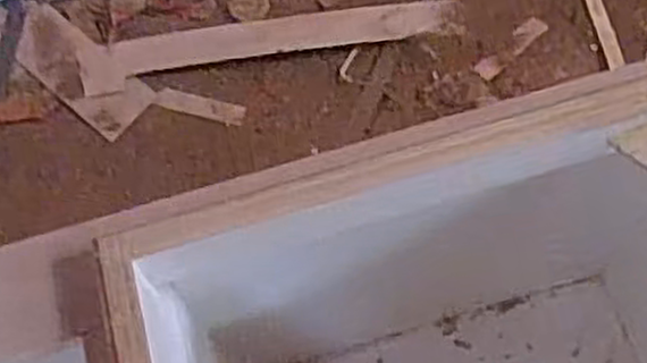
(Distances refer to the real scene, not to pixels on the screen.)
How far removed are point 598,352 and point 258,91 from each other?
42.4 centimetres

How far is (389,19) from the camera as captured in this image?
3.098 feet

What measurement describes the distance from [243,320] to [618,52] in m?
0.488

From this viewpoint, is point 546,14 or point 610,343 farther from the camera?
point 546,14

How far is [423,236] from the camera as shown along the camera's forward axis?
806mm

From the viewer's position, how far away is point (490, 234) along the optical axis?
31.74 inches

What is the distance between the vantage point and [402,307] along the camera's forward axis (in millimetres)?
791

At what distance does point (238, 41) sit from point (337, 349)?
359 mm

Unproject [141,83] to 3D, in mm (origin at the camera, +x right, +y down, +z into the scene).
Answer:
(-196, -105, 933)

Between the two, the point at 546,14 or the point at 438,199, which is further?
the point at 546,14

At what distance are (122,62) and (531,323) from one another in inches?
19.74

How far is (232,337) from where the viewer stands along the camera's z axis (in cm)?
76.1

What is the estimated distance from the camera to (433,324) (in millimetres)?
789

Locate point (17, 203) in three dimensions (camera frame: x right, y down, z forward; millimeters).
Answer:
(-324, 24, 917)

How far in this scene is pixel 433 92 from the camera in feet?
3.051

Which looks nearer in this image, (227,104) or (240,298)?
(240,298)

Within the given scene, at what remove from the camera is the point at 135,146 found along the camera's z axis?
91.3 centimetres

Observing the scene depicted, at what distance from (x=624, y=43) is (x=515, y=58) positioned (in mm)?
116

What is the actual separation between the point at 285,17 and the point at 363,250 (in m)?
0.301

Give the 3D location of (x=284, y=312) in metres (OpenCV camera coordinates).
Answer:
(-0.035, 0.116, 0.773)

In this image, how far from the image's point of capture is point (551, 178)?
809 millimetres
